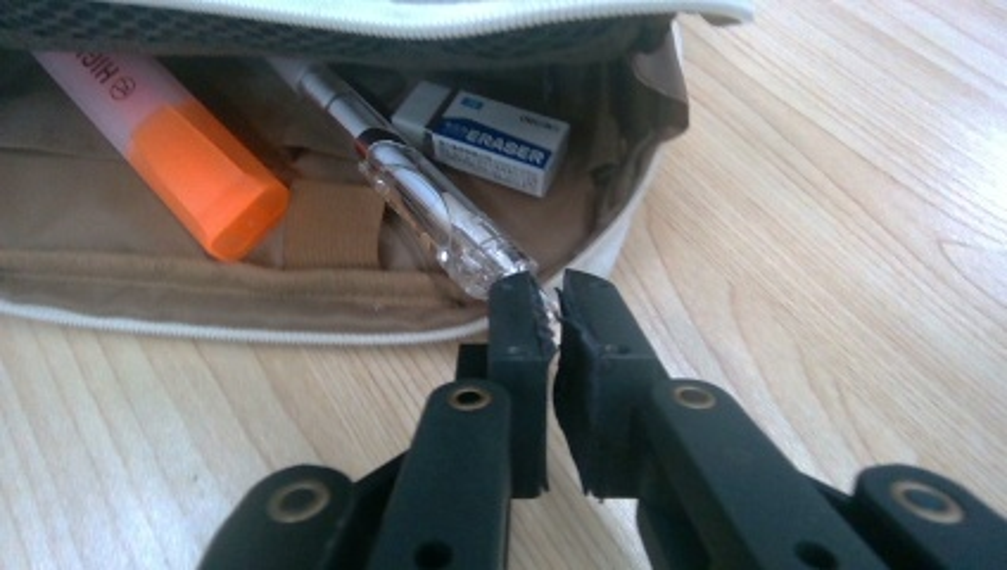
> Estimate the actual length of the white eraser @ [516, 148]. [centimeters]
4.4 cm
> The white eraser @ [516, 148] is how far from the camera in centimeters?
12.7 cm
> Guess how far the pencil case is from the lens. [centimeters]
13.8 cm
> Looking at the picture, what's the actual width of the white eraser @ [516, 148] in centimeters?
1.9 cm
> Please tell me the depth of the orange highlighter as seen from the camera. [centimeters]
11.9 cm
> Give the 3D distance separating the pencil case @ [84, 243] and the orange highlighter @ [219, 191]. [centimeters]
5.2 cm
